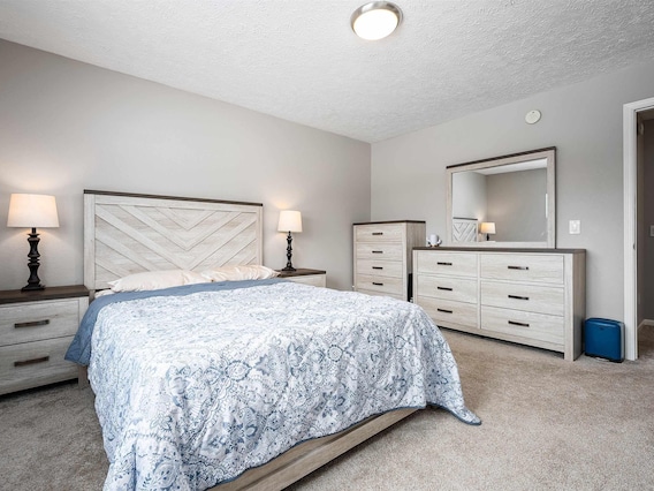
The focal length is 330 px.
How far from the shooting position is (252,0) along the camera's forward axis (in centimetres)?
197

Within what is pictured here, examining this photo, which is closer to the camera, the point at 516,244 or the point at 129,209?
the point at 129,209

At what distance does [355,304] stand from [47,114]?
2.79m

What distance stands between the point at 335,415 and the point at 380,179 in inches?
158

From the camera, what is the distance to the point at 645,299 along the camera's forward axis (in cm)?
416

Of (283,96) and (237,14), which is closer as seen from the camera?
(237,14)

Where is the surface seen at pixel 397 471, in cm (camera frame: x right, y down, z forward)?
(31, 101, 148)

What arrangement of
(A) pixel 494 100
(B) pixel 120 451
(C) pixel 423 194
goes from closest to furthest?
(B) pixel 120 451 → (A) pixel 494 100 → (C) pixel 423 194

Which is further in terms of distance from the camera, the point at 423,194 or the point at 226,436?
the point at 423,194

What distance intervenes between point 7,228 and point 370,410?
9.34 ft

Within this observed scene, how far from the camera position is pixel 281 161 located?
396cm

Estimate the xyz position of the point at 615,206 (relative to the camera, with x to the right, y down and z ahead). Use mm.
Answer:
(2553, -342, 3014)

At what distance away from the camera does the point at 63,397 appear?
2.11 metres

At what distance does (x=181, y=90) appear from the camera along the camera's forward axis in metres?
3.14

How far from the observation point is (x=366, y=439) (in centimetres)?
167

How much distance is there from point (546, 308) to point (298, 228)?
8.23 ft

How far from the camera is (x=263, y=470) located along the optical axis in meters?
1.22

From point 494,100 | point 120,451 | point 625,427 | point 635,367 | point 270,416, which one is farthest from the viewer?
point 494,100

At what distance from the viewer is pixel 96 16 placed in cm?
209

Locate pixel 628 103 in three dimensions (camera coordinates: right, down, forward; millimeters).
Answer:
(2589, -1226, 2932)

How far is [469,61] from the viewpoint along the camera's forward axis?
272 centimetres

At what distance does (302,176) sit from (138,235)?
6.80ft

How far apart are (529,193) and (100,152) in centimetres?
413
